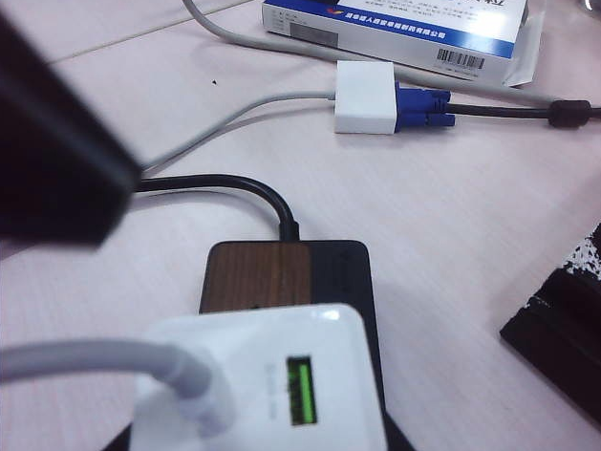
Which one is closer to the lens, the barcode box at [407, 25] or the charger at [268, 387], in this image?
the charger

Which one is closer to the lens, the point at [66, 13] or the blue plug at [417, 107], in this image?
the blue plug at [417, 107]

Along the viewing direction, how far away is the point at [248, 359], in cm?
8.4 cm

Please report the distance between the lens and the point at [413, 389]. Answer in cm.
18.5 cm

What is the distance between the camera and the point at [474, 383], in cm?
18.5 cm

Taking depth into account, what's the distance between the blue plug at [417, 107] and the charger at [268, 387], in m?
0.233 m

